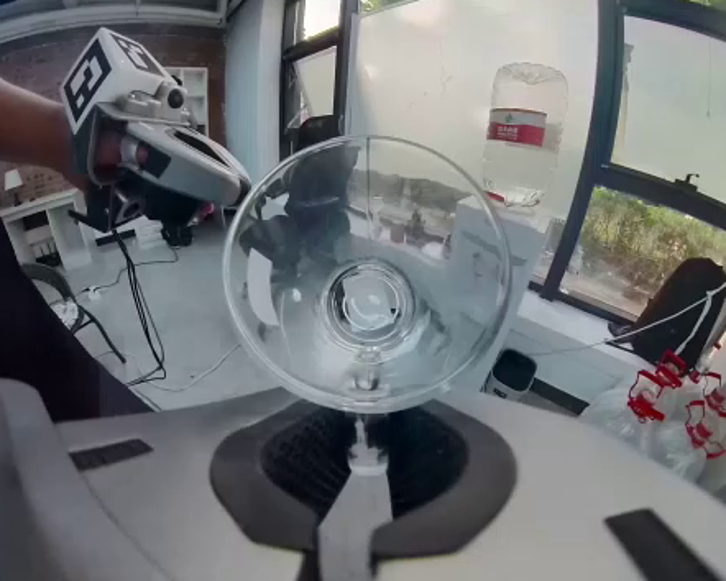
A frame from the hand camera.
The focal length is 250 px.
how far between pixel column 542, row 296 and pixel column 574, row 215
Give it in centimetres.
The distance is about 44.7 centimetres.
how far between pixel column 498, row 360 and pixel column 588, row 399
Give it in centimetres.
The distance is about 49.6 centimetres.
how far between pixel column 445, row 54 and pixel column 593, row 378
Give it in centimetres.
The distance is about 188.2 centimetres.
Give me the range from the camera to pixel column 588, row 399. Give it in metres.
It's roughly 0.892 metres from the lens.
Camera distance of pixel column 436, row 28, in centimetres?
About 94.5 centimetres.
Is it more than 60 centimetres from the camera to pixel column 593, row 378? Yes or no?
yes
